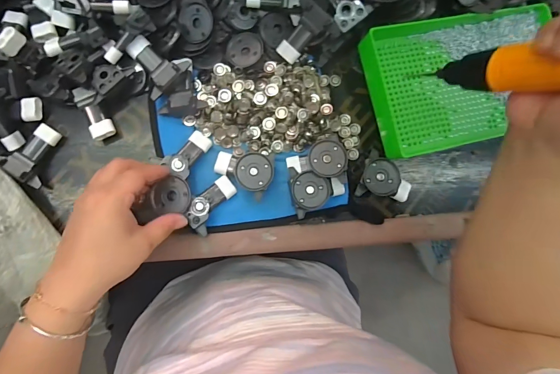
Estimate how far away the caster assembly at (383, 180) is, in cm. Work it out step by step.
Opposite edges: (360, 178), (411, 186)
Actual size ≈ 6.1 cm
Size in pixels = √((411 - 360)² + (186 - 178)²) = 52 px
Focal length ≈ 320 px
Depth = focal length × actual size / size in pixels = 320 × 6.1 / 52 = 37.5 cm
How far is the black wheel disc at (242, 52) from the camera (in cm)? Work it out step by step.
Opposite edges: (225, 51), (263, 51)
Actual size ≈ 4.5 cm
Size in pixels = 263 - 225 = 38 px
Depth = focal length × actual size / size in pixels = 320 × 4.5 / 38 = 37.9 cm
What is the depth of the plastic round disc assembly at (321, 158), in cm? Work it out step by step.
Opposite edges: (286, 160), (348, 160)
Actual size ≈ 7.1 cm
Size in pixels = 348 - 286 = 62 px
Depth = focal length × actual size / size in pixels = 320 × 7.1 / 62 = 36.6 cm
